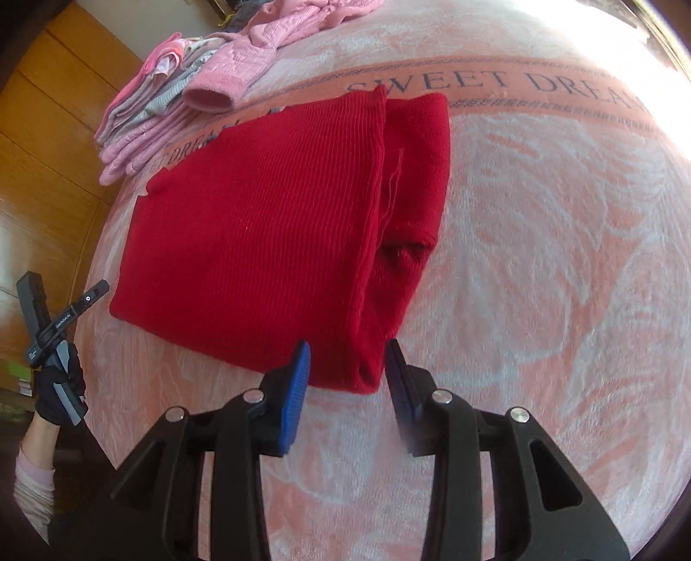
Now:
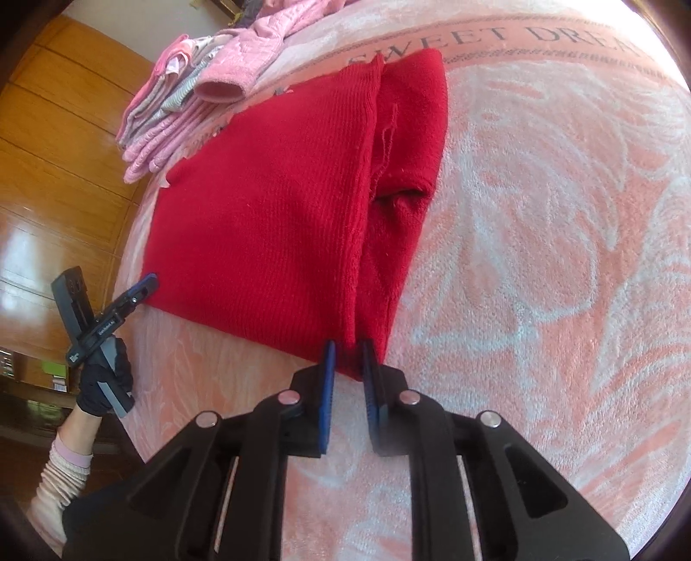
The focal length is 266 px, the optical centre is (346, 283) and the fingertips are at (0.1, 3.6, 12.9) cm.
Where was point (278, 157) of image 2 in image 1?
[275, 183]
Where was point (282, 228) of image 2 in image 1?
[282, 257]
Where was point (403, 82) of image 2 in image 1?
[409, 126]
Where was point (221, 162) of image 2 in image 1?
[208, 178]
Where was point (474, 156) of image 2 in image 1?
[472, 212]
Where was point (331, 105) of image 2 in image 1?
[332, 135]
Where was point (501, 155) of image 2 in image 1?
[496, 213]
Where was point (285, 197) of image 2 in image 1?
[285, 226]
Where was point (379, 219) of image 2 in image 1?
[381, 265]
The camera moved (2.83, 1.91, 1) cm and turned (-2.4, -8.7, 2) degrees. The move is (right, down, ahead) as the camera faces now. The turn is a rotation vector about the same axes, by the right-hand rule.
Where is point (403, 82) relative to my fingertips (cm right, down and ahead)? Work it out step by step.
Match in image 1: (409, 126)
Lens distortion: too large to triangulate
Estimated depth ≈ 15.2 cm
Right of the camera ≈ 4.2 cm
Down from the camera ≈ -14.9 cm
From the fingertips = (right, down, depth) − fingertips = (4.2, -14.9, 15.2) − (0.1, 3.6, 12.9) = (4.1, -18.5, 2.3) cm
Is that point where the fingertips would close? no
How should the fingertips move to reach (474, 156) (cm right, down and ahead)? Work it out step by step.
Match in image 1: (472, 212)
Lens distortion: too large to triangulate
Estimated depth ≈ 13.2 cm
Right of the camera ≈ 7.6 cm
Down from the camera ≈ -7.6 cm
From the fingertips = (right, down, depth) − fingertips = (7.6, -7.6, 13.2) − (0.1, 3.6, 12.9) = (7.5, -11.2, 0.3) cm
Is that point where the fingertips would close? no
